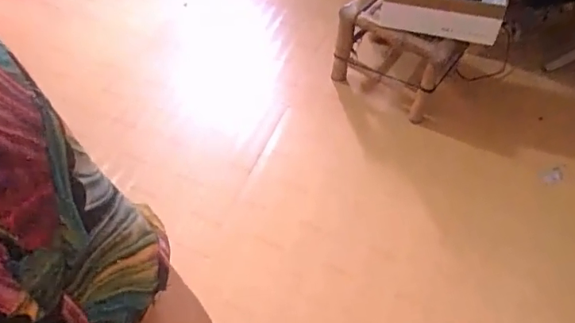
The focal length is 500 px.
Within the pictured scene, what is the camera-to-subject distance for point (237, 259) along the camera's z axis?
110.9cm

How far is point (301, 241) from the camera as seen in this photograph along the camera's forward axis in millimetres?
1160

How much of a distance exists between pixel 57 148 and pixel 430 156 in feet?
4.039

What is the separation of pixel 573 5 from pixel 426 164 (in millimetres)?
560

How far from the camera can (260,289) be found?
1069 millimetres

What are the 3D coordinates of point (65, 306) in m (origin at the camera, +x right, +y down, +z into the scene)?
(-0.103, 0.067, 0.236)

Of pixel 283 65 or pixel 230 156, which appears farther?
pixel 283 65

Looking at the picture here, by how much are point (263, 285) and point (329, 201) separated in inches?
10.90

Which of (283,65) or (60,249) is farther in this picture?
(283,65)

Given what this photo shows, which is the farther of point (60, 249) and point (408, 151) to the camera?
point (408, 151)

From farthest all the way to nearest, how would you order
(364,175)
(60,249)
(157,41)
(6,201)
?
(157,41)
(364,175)
(60,249)
(6,201)

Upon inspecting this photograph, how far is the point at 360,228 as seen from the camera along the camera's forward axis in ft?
3.968

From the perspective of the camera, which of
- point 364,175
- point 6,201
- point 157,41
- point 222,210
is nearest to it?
point 6,201

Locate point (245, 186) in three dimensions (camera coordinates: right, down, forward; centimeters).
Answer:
(-10.4, 6.1, 122.6)

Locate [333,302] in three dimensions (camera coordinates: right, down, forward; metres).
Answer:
(0.097, 0.294, 1.062)

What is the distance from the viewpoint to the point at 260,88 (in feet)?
4.694

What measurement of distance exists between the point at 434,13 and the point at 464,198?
475 mm

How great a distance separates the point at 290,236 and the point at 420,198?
0.372 metres

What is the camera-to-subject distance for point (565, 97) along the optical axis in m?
1.357

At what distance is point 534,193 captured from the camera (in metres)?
1.248

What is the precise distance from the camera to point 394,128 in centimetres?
137.6

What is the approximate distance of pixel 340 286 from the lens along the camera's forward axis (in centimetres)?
109.3

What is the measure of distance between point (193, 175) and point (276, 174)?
20.6 centimetres
